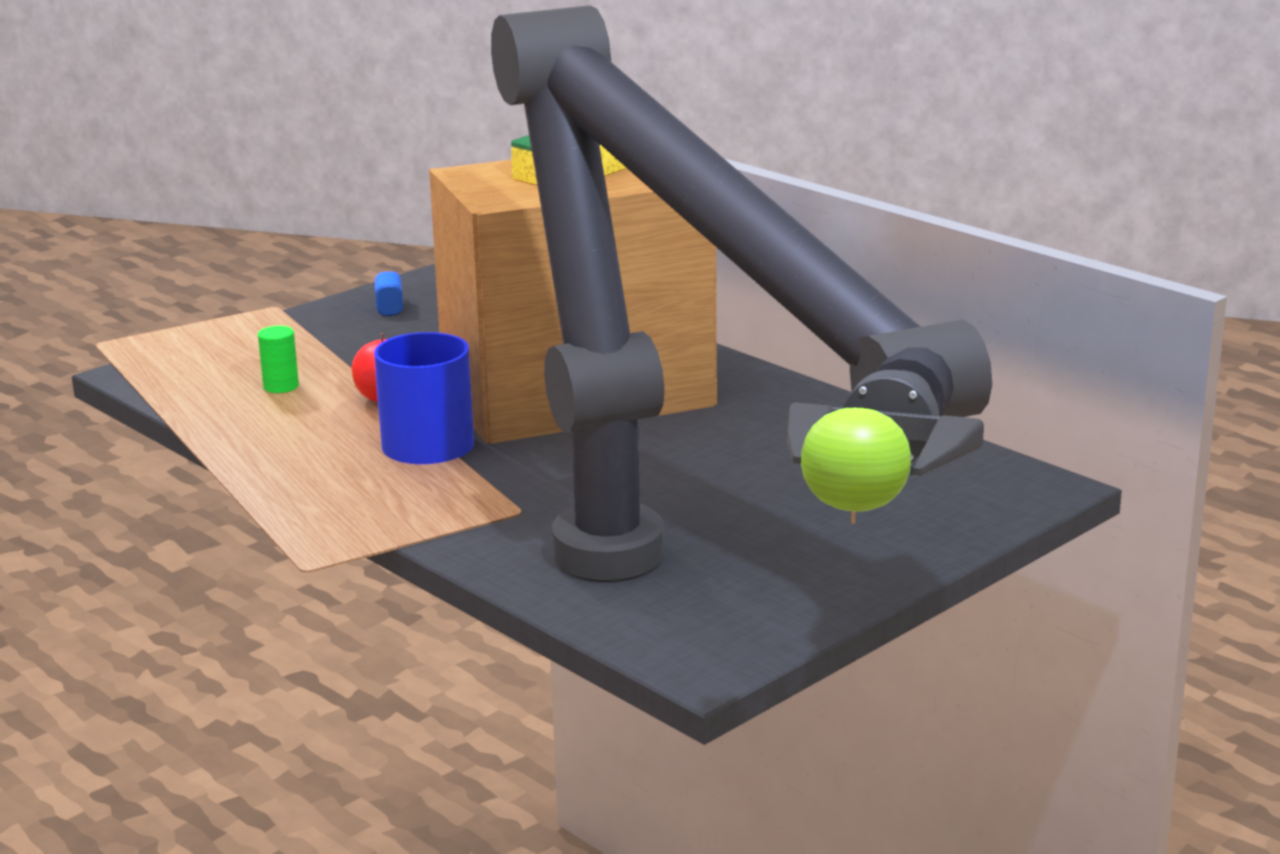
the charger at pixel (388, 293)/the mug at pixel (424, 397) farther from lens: the charger
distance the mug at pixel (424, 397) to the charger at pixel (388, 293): 0.41 m
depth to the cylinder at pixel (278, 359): 2.07 m
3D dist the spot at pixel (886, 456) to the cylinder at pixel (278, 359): 1.00 m
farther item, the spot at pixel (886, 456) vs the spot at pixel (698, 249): the spot at pixel (698, 249)
